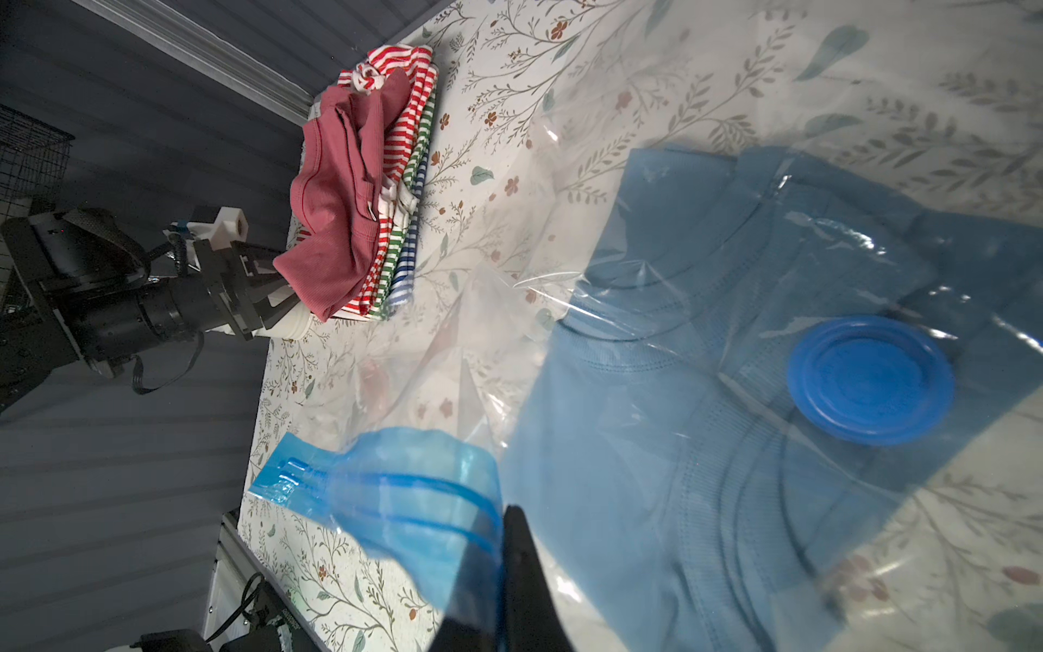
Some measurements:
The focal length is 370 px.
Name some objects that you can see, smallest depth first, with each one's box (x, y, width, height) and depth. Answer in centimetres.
blue plastic lid: [787, 316, 168, 130], 16.4 cm
blue shirt: [500, 148, 543, 504], 22.1 cm
green striped cloth: [368, 88, 69, 231], 38.5 cm
blue striped cloth: [386, 149, 44, 160], 39.9 cm
pink folded shirt: [274, 71, 137, 251], 40.7 cm
red striped cloth: [337, 45, 101, 271], 41.3 cm

